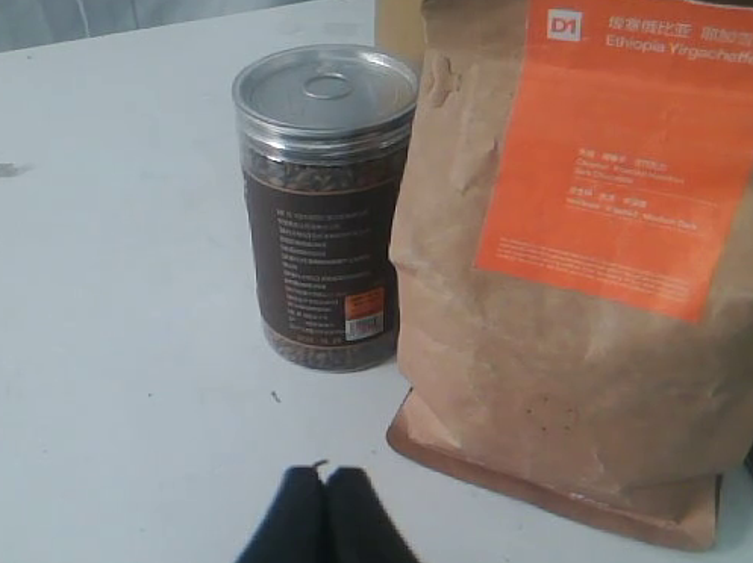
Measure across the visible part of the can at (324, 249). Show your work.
True size ≈ 13.6 cm
Edges: (324, 44), (324, 370)
Size in the image = 370 − 44 = 326 px
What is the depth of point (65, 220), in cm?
44.2
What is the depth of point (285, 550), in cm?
8.9
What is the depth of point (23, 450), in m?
0.304
